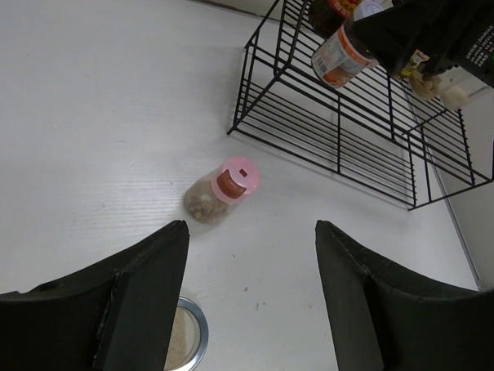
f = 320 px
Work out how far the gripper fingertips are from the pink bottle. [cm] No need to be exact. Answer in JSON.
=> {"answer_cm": 22}
